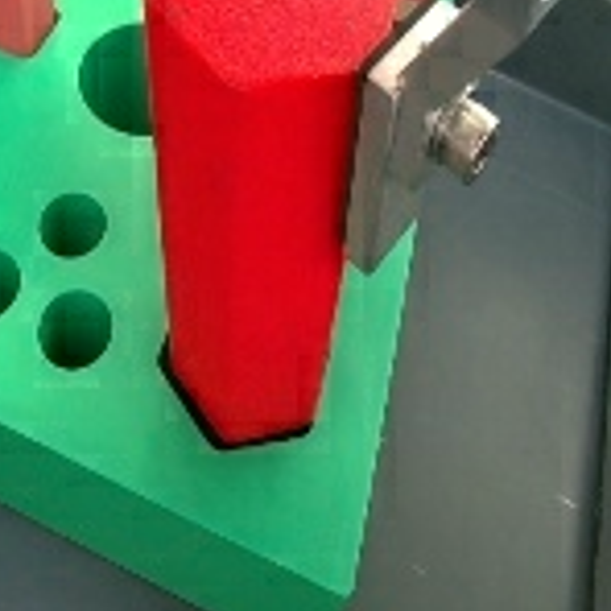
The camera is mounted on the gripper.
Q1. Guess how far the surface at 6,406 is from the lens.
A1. Approximately 17.6 centimetres

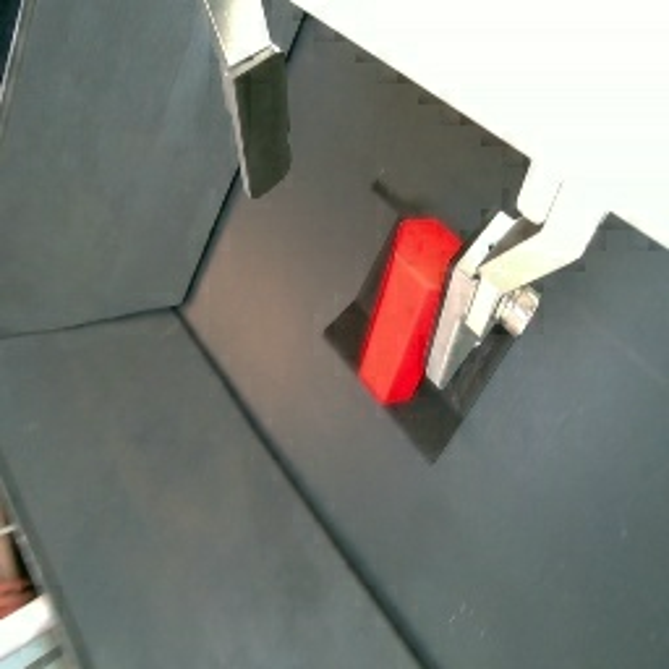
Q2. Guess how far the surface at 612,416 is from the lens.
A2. Approximately 28.3 centimetres

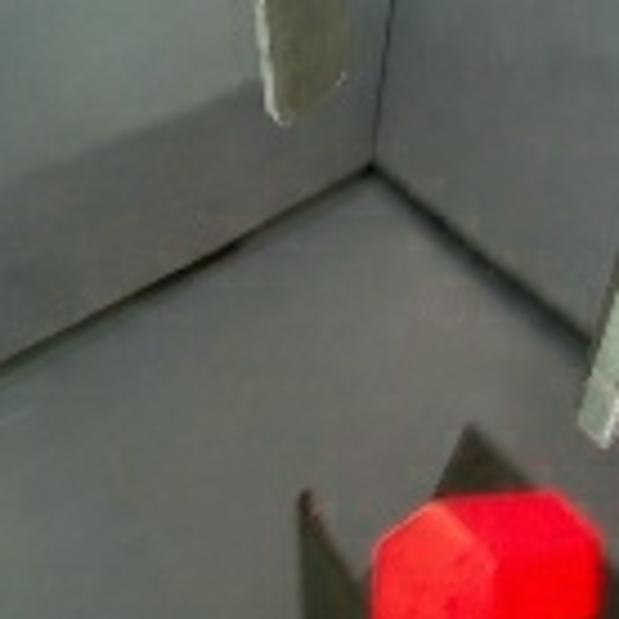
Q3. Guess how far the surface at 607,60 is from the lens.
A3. Approximately 44.0 centimetres

